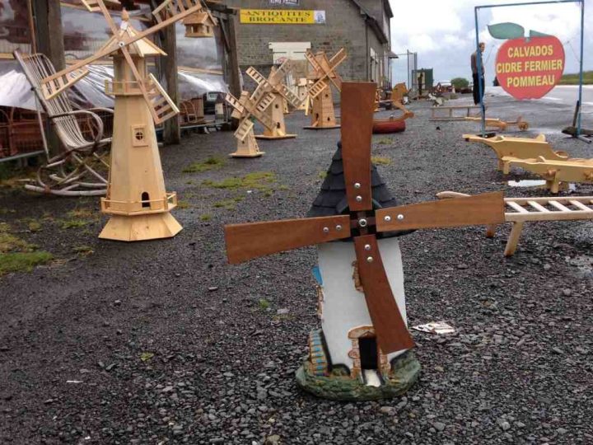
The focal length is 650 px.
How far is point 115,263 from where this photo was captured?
5426mm

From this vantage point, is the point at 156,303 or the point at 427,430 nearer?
the point at 427,430

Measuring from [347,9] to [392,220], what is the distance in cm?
2897

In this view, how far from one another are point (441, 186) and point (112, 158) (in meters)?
4.05

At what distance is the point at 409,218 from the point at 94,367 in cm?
194

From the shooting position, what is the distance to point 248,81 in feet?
92.5

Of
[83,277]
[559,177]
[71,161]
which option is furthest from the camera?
[71,161]

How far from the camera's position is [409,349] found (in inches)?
124

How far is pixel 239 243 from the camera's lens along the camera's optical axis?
274cm

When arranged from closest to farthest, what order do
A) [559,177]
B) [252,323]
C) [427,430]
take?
[427,430]
[252,323]
[559,177]

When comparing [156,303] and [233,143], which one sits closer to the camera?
[156,303]

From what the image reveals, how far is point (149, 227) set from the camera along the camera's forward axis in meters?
6.08

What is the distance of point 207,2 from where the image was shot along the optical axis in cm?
1485

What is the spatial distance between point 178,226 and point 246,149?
226 inches

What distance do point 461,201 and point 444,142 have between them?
10.4 m

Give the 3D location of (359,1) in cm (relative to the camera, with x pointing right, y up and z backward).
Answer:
(375, 1317, -3844)

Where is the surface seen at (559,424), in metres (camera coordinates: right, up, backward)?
(1.13, -0.87, -2.78)

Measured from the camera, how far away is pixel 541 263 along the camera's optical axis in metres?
4.92

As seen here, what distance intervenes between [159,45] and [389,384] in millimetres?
12108

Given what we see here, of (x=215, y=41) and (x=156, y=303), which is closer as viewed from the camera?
(x=156, y=303)

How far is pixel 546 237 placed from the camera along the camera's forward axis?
5582mm

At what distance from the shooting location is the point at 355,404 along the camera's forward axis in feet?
9.81

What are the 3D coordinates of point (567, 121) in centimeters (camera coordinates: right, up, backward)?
(668, 249, -1592)
